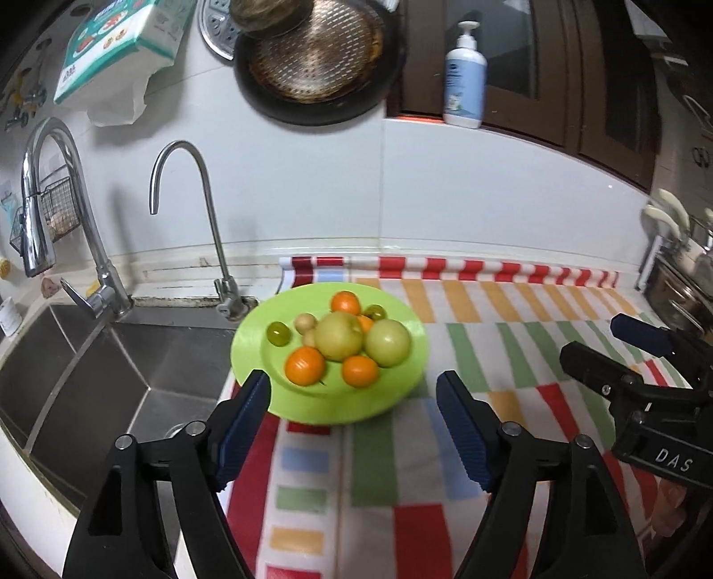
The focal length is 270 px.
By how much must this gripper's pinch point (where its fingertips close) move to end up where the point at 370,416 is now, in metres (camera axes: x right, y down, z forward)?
(0.015, 0.064, 0.093)

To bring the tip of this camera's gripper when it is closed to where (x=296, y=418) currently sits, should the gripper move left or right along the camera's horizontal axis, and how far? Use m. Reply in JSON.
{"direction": "left", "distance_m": 0.049}

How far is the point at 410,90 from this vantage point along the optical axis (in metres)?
0.334

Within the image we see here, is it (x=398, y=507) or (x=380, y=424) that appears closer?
(x=398, y=507)

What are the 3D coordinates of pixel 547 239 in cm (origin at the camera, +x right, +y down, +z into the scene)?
(36.0, -11.8, 40.7)

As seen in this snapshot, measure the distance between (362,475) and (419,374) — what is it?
0.113 meters

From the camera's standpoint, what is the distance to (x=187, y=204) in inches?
14.94

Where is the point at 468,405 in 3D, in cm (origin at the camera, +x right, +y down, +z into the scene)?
(4.0, 3.6, 8.5)

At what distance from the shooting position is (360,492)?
180 millimetres

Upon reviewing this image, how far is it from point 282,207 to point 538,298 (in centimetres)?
45.0

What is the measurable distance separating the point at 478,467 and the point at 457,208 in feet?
1.305

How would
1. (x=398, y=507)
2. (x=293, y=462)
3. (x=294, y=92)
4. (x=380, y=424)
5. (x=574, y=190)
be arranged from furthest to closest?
(x=574, y=190) → (x=294, y=92) → (x=380, y=424) → (x=293, y=462) → (x=398, y=507)

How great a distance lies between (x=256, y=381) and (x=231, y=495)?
0.161 m

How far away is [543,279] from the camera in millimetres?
431

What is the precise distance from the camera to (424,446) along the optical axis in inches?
8.36

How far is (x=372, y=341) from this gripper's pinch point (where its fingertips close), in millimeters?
138

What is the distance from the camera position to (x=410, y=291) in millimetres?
408

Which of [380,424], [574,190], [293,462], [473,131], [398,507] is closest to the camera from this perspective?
[398,507]

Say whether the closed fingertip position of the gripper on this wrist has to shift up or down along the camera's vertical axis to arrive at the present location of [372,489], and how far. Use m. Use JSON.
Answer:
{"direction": "down", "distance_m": 0.114}

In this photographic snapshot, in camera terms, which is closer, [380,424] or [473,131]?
[380,424]

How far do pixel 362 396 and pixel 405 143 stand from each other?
0.330 meters

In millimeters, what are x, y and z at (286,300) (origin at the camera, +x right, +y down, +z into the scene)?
(-90, -3, 362)

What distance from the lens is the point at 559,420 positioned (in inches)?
8.40

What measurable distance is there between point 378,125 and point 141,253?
49.8 cm

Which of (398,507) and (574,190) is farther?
(574,190)

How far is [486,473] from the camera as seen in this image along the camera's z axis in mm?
61

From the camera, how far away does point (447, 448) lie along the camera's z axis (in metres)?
0.209
